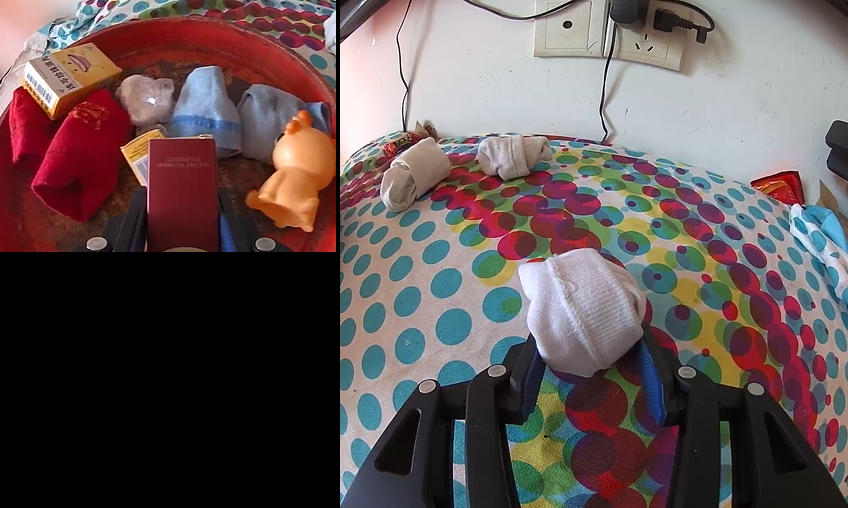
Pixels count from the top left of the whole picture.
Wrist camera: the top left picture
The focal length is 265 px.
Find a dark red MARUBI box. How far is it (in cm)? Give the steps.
Pixel: (182, 204)
Edge pixels: (147, 212), (218, 211)
Apparent span = √((218 - 147)² + (212 - 211)²) = 71 px
Actual span ≈ 2.7 cm
Distance = focal length · actual span / apparent span = 265 · 2.7 / 71 = 10.1 cm
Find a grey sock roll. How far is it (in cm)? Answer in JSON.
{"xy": [145, 99], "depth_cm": 21.2}
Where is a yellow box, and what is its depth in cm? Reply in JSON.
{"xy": [70, 80], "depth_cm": 20.6}
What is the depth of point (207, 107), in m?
0.20
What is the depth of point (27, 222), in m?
0.19
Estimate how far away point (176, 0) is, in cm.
33.3
